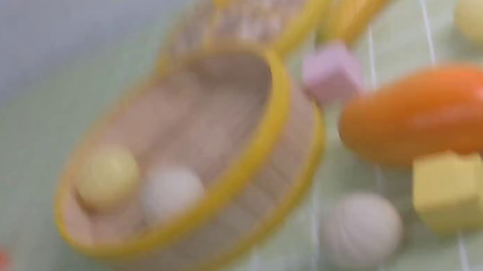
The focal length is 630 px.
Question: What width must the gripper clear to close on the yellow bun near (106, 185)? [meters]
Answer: It measures about 0.055 m.

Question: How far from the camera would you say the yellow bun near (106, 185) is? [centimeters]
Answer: Somewhere near 51.8 cm.

